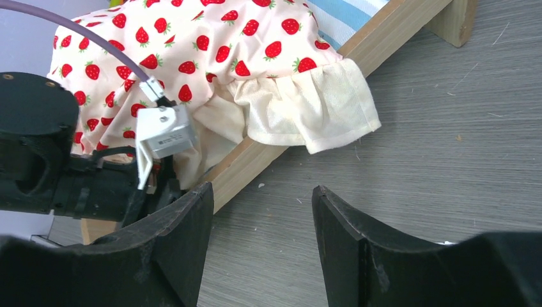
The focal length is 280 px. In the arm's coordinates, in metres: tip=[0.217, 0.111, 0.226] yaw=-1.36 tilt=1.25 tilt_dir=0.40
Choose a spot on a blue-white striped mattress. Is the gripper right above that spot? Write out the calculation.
Blue-white striped mattress: pixel (343, 15)
Spot straight below the gripper: (356, 223)
Error right in the picture: about 0.034 m, ignoring height (the point only appears left of the landing spot because of the viewpoint)
Error up in the picture: about 0.199 m
Picture right, in the arm's axes = (cos(yaw), sin(yaw)) = (cos(-1.36), sin(-1.36)) = (0.209, -0.978)
Picture up, in the arm's axes = (-sin(yaw), cos(yaw)) = (0.978, 0.209)
Move = error right * picture right + error up * picture up = 0.034 * (0.209, -0.978) + 0.199 * (0.978, 0.209) = (0.202, 0.008) m
Goal = tip + move = (0.217, 0.111) + (0.202, 0.008) = (0.419, 0.119) m
Length of the move = sqrt(0.202^2 + 0.008^2) = 0.202 m
Lined up (within 0.02 m)? 0.202 >= 0.02, so no
